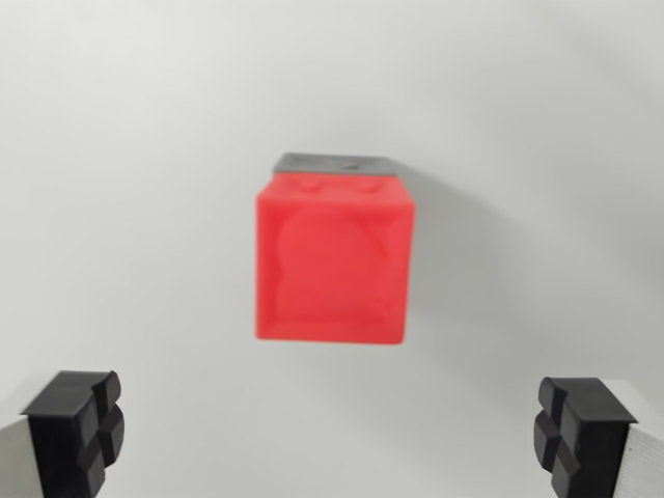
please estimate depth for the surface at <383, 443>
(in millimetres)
Depth: 328 mm.
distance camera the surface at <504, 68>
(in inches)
About 10.5 in from the camera.
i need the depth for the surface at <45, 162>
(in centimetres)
27.8 cm, roughly.
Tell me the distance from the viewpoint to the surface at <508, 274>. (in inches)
11.7 in or so.
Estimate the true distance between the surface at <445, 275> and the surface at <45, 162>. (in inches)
Around 8.8 in.
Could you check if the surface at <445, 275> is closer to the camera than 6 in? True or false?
False
